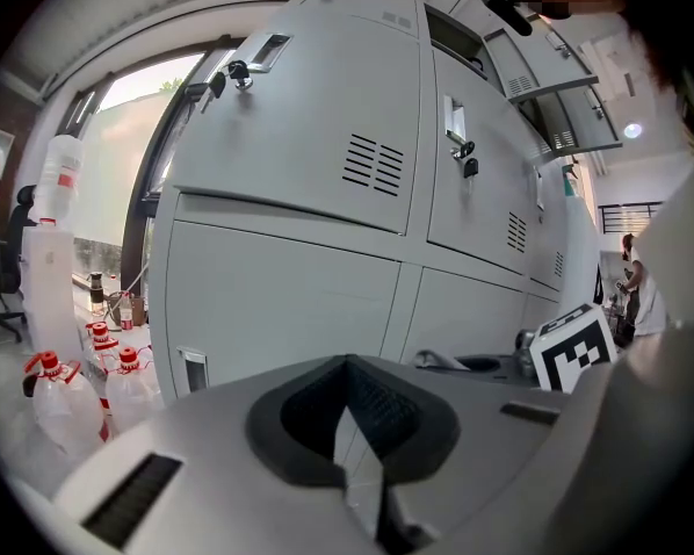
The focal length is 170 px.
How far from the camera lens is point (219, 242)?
150 millimetres

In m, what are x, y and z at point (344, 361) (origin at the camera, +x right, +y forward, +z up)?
(-0.002, 0.100, -0.051)

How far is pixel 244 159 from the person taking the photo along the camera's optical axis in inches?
5.38

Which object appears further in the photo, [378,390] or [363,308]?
[363,308]

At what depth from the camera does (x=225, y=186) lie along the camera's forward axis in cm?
13.6

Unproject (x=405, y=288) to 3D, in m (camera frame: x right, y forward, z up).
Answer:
(0.069, 0.199, -0.013)

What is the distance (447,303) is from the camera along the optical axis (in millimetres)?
216

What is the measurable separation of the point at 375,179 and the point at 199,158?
18.9cm

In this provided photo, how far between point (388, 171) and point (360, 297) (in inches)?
5.78

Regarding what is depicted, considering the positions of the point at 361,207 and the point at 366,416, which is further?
the point at 361,207

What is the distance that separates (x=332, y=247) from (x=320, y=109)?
0.160m

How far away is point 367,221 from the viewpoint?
179 mm

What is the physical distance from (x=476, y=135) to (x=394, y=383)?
0.369 meters

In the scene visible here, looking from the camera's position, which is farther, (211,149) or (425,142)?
(425,142)

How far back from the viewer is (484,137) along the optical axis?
20.6 cm

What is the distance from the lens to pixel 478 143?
0.668ft

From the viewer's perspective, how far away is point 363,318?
0.192 meters
